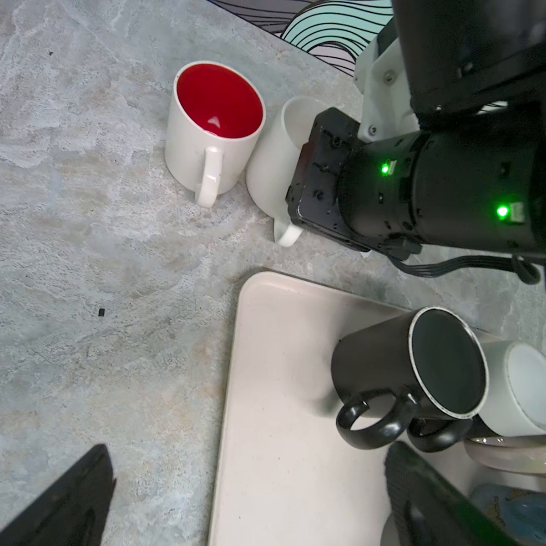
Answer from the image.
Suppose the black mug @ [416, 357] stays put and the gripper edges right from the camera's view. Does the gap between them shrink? yes
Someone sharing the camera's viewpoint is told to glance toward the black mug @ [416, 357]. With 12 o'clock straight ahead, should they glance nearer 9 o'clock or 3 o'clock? 3 o'clock
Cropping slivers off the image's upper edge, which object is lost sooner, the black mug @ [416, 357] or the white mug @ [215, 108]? the white mug
